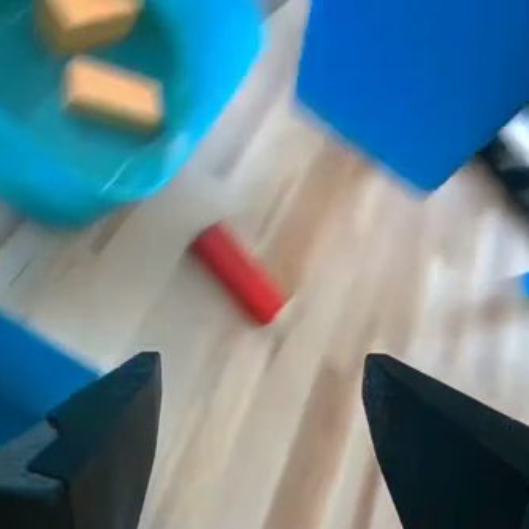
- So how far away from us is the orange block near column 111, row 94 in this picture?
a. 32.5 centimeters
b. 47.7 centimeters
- a
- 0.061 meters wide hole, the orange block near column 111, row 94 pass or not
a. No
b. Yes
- b
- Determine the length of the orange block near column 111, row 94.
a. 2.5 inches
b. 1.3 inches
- a
